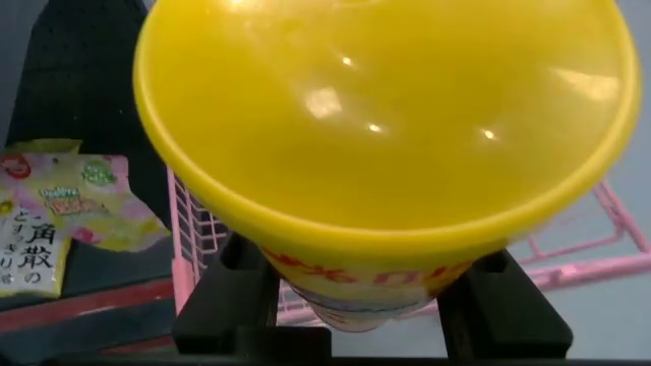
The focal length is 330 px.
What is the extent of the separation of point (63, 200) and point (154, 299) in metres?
0.208

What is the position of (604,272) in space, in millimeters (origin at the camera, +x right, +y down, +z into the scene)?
(291, 90, 348)

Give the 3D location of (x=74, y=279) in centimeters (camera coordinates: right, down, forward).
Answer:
(-39.0, 14.5, 52.2)

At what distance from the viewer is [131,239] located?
494mm

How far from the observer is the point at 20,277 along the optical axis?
50.1 centimetres

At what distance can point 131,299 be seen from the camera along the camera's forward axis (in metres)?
0.528

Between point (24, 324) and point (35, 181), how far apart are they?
0.260 meters

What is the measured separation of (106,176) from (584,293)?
128.6cm

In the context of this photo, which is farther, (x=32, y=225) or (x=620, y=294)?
(x=620, y=294)

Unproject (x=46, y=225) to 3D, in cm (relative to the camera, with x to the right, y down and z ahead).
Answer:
(-44.4, 6.3, 53.3)

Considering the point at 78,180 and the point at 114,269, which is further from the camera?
the point at 114,269

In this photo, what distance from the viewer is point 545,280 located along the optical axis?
351 millimetres

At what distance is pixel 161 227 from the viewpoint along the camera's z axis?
0.503 meters

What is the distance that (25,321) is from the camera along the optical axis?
0.509m

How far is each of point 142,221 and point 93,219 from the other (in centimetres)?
5.9

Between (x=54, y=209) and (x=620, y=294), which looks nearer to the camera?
(x=54, y=209)

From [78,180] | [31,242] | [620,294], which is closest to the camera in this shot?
[78,180]

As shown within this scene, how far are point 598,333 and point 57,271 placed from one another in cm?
133.4

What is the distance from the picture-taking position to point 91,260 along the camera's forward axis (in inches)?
21.01

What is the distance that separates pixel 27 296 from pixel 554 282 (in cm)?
70.2

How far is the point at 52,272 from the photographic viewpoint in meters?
0.509

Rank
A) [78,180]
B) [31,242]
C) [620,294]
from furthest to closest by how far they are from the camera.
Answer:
[620,294] → [31,242] → [78,180]

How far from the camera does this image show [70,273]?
1.717 feet
